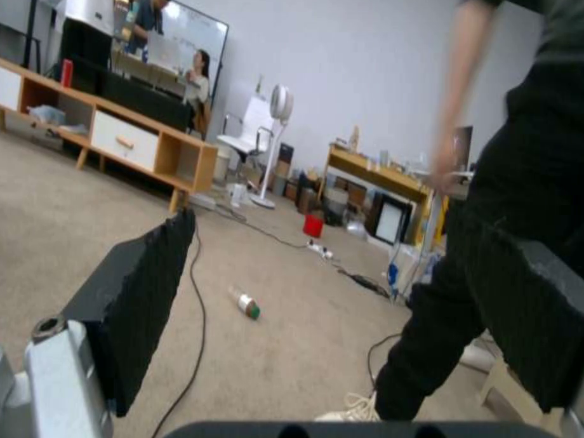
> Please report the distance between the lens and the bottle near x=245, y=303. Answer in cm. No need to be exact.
121 cm
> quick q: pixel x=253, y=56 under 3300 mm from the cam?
nope
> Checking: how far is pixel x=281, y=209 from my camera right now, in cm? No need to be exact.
355 cm
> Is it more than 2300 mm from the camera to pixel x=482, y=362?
nope
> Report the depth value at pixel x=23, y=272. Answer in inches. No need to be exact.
38 in
